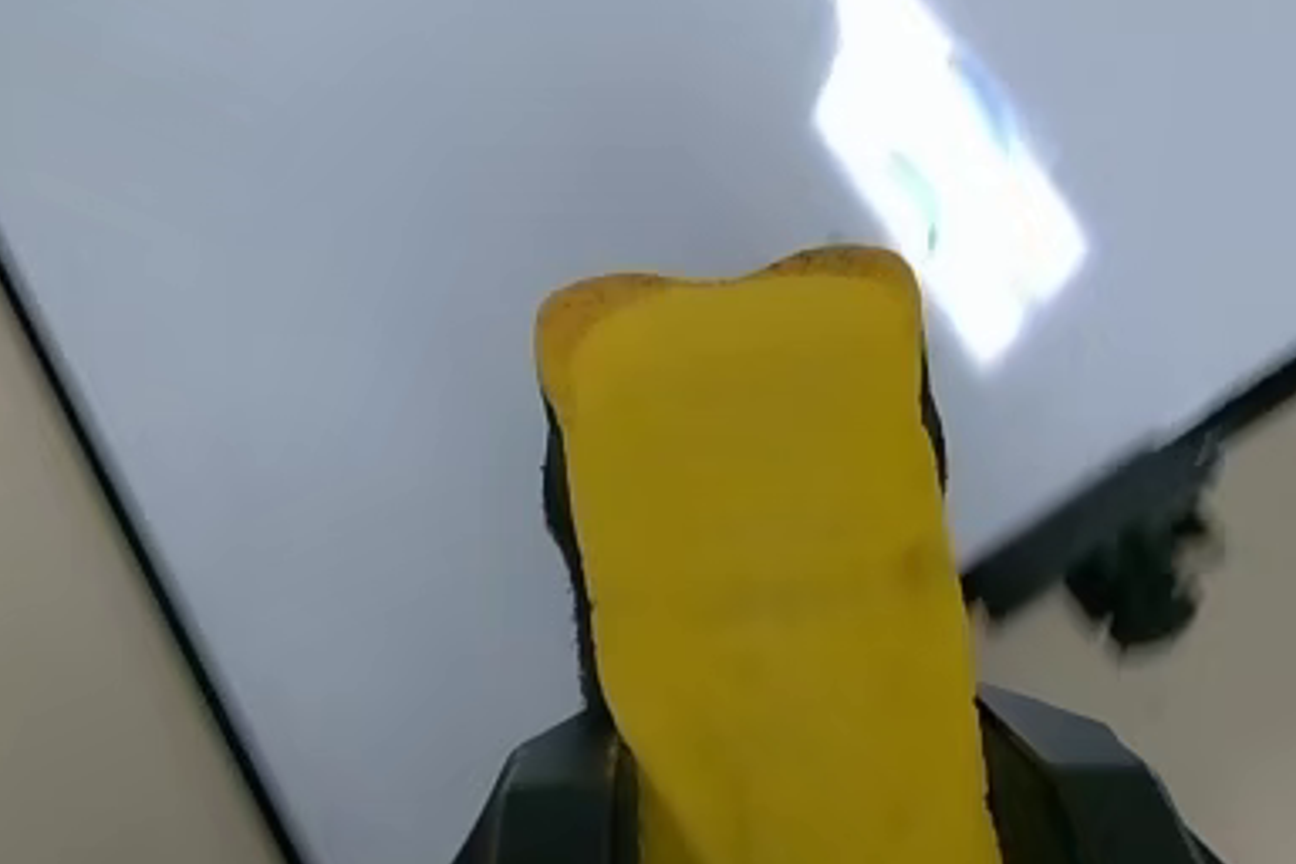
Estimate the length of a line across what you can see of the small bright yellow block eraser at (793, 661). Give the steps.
Physical size ≈ 2.4 cm
Endpoints: (606, 692), (965, 633)
Size in pixels = √((965 - 606)² + (692 - 633)²) = 364 px
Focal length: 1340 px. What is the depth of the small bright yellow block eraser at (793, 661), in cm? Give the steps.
Depth = focal length × physical size / size in pixels = 1340 × 2.4 / 364 = 8.8 cm
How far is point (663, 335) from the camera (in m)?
0.097
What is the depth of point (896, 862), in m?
0.081
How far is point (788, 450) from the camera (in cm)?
9.3
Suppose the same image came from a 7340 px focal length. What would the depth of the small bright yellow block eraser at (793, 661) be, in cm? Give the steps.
Depth = focal length × physical size / size in pixels = 7340 × 2.4 / 364 = 48.4 cm
